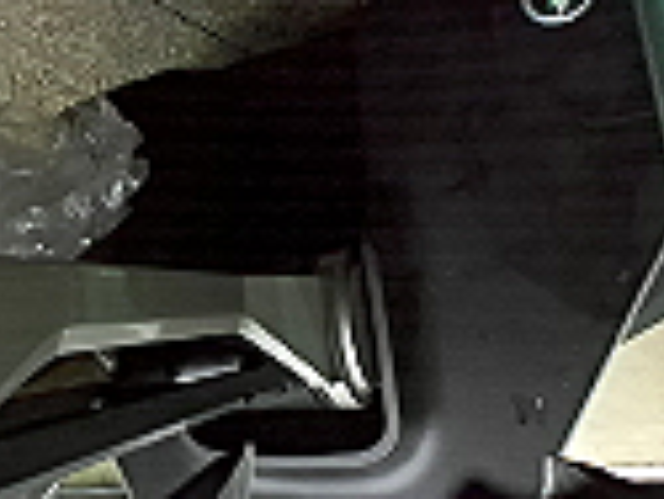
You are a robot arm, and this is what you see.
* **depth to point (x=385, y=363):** 15 inches
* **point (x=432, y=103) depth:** 16 inches
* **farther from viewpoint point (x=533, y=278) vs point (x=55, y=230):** point (x=533, y=278)
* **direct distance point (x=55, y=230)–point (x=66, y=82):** 27 inches
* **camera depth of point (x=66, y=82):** 34 inches
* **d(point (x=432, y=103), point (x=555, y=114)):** 4 inches
